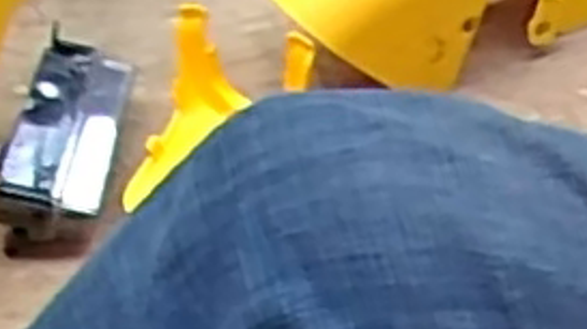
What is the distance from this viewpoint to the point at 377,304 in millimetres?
377

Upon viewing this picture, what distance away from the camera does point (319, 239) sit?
0.39 meters

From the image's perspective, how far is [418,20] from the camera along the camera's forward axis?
3.203 ft

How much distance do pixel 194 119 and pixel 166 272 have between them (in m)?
0.56

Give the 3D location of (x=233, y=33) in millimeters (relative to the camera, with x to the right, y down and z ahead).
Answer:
(-54, -117, 1114)

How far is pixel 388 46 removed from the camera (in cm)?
98.9

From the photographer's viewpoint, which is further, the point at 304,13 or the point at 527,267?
the point at 304,13

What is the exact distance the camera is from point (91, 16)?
1.14 metres

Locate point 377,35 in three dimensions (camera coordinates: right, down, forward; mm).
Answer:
(66, -102, 973)

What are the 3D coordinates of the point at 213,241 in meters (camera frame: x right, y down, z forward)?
(-0.026, 0.025, 0.409)

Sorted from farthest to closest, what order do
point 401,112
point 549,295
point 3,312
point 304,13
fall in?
point 304,13
point 3,312
point 401,112
point 549,295

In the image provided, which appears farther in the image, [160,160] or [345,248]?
[160,160]

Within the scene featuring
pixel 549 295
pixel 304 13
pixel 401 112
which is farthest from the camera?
pixel 304 13

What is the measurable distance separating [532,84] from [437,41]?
0.09 metres

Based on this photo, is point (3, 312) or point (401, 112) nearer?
point (401, 112)

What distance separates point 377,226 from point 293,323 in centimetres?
4.1

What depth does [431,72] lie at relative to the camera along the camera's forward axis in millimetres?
979

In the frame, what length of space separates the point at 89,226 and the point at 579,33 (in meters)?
0.45

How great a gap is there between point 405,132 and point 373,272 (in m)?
0.05

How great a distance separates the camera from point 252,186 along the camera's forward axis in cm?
40.8

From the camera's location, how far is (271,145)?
41.1cm

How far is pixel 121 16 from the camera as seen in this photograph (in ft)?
3.68

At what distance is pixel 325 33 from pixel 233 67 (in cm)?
12.2
